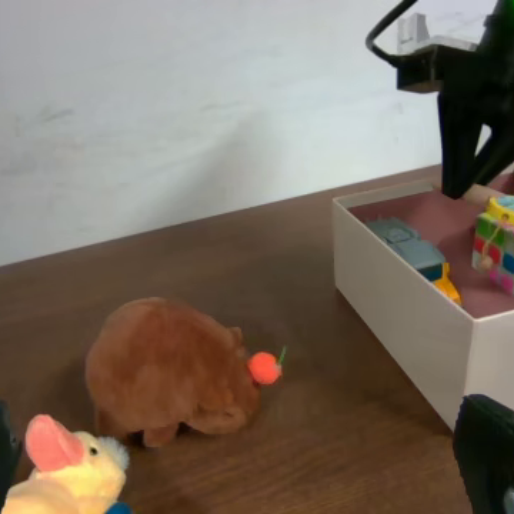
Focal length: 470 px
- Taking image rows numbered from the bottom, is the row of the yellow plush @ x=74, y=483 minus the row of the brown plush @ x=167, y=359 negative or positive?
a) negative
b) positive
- a)
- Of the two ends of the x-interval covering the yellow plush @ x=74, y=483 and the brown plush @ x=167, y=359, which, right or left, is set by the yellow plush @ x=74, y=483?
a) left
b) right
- a)
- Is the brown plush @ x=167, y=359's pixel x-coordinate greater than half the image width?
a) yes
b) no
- b)
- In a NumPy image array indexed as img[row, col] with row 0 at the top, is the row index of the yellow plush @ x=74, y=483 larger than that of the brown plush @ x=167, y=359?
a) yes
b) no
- a)
